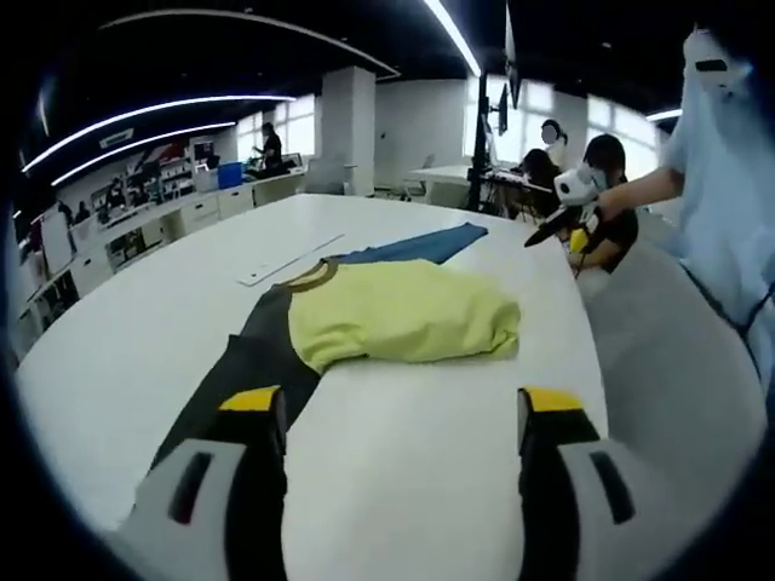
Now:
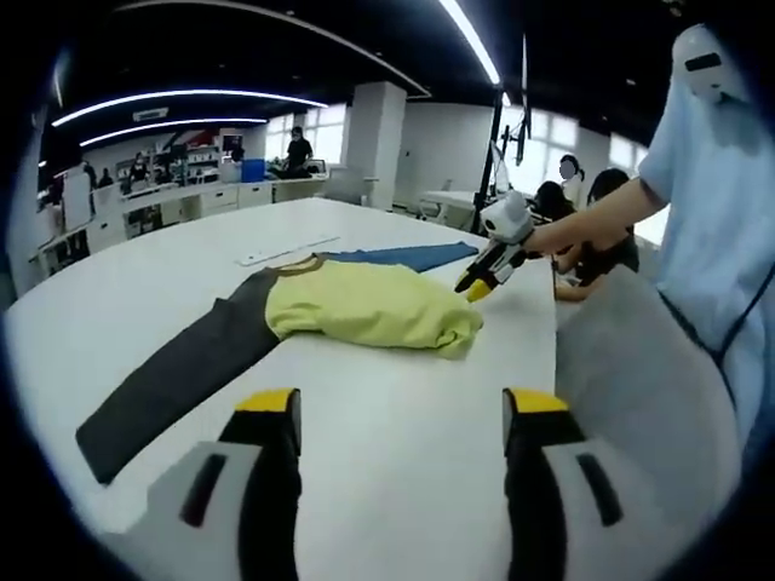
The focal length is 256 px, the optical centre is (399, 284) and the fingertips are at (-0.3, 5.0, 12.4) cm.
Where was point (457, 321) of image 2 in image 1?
[507, 317]
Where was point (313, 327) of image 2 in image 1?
[356, 353]
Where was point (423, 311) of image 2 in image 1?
[471, 312]
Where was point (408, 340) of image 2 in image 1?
[465, 348]
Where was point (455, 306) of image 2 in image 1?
[502, 300]
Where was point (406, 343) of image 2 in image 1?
[462, 352]
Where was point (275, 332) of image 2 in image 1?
[312, 366]
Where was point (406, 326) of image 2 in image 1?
[458, 334]
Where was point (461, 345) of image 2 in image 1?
[514, 343]
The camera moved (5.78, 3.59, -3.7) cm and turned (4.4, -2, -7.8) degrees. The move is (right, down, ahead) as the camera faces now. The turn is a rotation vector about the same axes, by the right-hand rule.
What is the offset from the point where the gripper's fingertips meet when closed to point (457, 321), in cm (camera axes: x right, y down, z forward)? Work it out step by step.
In image 1: (507, 317)
Lens distortion: too large to triangulate
Depth by eye ~ 32.1 cm
Right of the camera = (x - centre x) * depth / focal length = (457 - 399) * 32.1 / 256 = 7.3 cm
Down from the camera = (y - centre y) * depth / focal length = (321 - 284) * 32.1 / 256 = 4.6 cm
From the fingertips = (right, down, depth) - fingertips = (7.3, 4.6, 32.1) - (-0.3, 5.0, 12.4) = (7.6, -0.4, 19.7) cm
Is that point where the fingertips would close? no
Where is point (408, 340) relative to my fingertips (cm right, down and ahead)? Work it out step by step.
In image 1: (465, 348)
Lens distortion: small
Without the rotation = (465, 348) rotated by (-4.4, 2, 7.8) degrees = (465, 379)
Disparity in x = 465 - 408 = 57 px
Pixels from centre = 465 - 399 = 66 px
Depth = (focal length * move right - pixels from centre * move ahead) / disparity = (256 * 5.78 - 66 * (-3.7)) / 57 = (1479.68 - (-244.2)) / 57 = 1723.88 / 57 = 30.2 cm
Right of the camera = (x - centre x) * depth / focal length = (408 - 399) * 30.2 / 256 = 1.1 cm
Down from the camera = (y - centre y) * depth / focal length = (340 - 284) * 30.2 / 256 = 6.6 cm
From the fingertips = (right, down, depth) - fingertips = (1.1, 6.6, 30.2) - (-0.3, 5.0, 12.4) = (1.4, 1.6, 17.8) cm
Is that point where the fingertips would close? no
